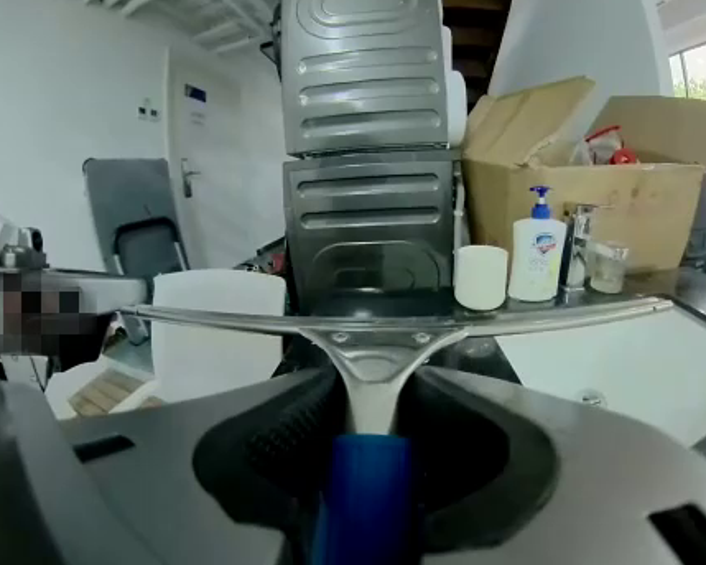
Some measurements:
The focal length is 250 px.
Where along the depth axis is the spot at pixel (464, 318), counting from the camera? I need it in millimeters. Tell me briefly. Somewhere near 366 mm.
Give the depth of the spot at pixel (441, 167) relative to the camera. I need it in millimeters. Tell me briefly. Estimated at 620 mm.
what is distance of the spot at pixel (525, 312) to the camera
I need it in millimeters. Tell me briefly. Looks like 352 mm.
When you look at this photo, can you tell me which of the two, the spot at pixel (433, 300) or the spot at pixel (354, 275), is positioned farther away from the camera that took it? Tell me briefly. I'd go with the spot at pixel (354, 275).
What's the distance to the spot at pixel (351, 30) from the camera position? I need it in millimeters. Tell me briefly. Its depth is about 491 mm.
